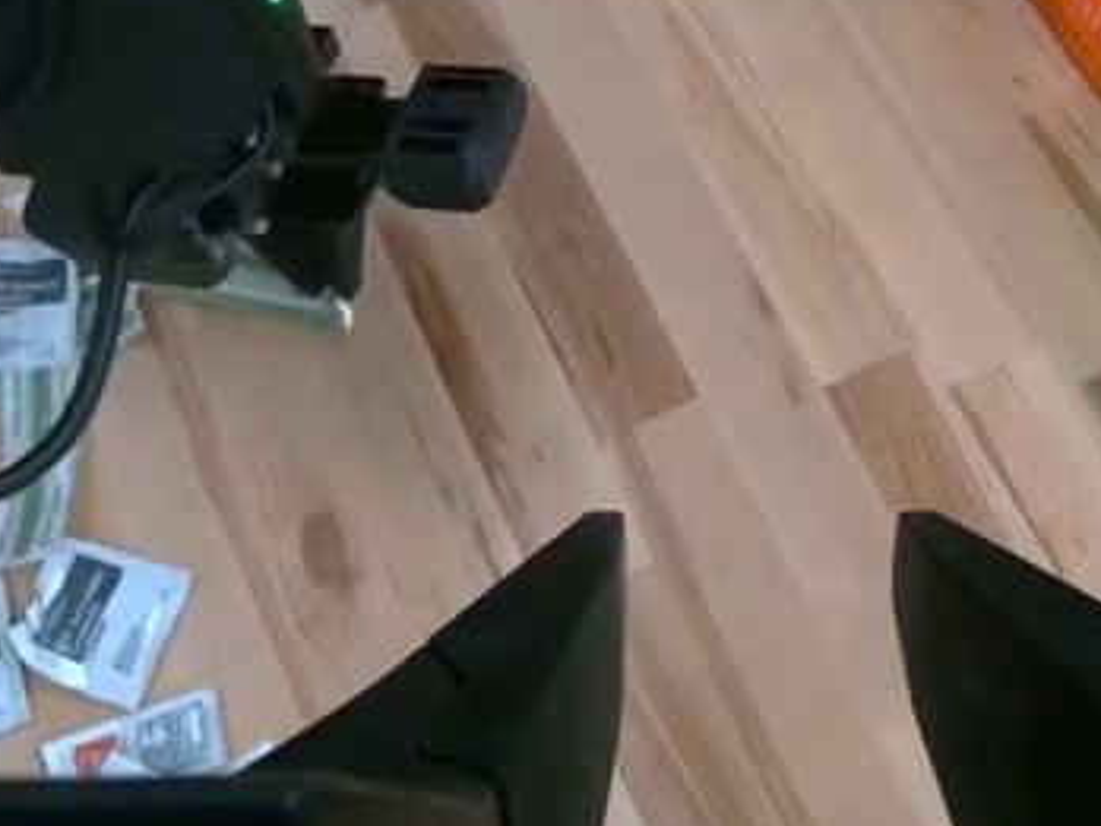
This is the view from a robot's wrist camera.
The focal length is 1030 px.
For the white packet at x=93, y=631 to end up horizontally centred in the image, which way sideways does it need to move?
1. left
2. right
2
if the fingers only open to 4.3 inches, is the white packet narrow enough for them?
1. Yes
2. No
1
